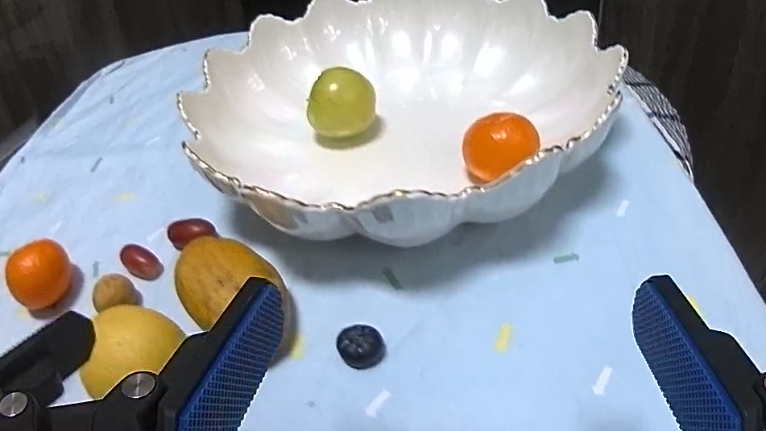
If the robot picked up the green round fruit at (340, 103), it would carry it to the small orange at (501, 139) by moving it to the right in the frame.
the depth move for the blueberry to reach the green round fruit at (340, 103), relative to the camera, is farther
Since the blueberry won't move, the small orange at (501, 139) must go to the left in the image to meet it.
